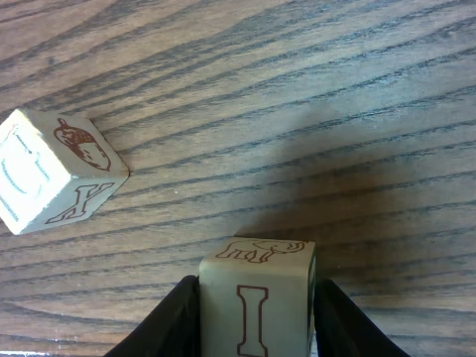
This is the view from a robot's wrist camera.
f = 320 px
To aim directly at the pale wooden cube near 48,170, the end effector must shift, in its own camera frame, up.
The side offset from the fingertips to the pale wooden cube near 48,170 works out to 67 mm to the left.
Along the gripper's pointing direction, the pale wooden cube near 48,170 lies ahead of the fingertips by 18 mm.
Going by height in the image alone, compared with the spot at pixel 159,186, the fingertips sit lower.
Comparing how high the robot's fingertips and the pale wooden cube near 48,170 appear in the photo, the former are lower.
